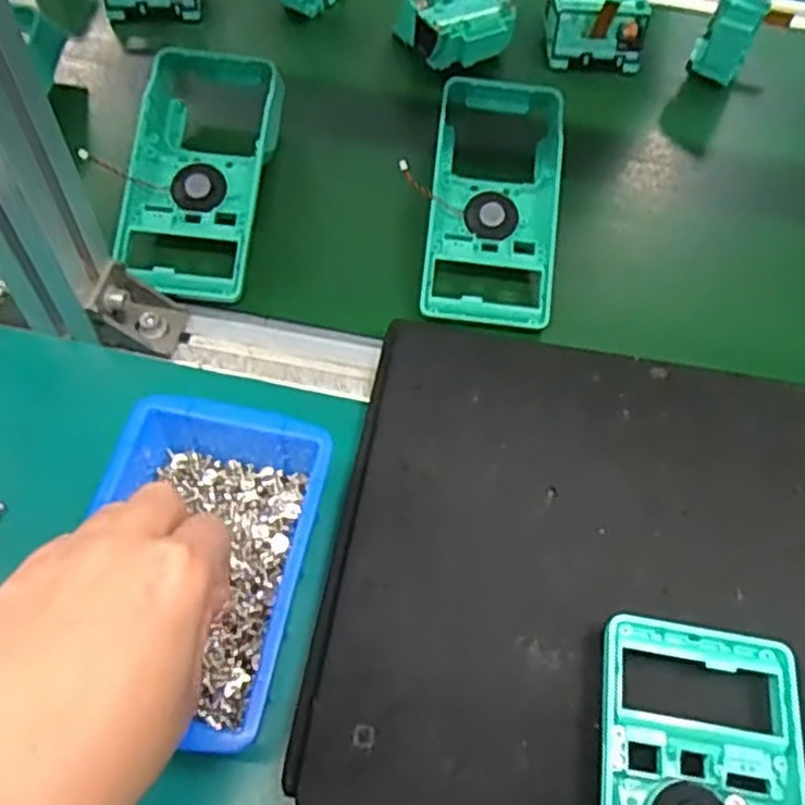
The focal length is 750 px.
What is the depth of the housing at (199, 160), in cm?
48.2
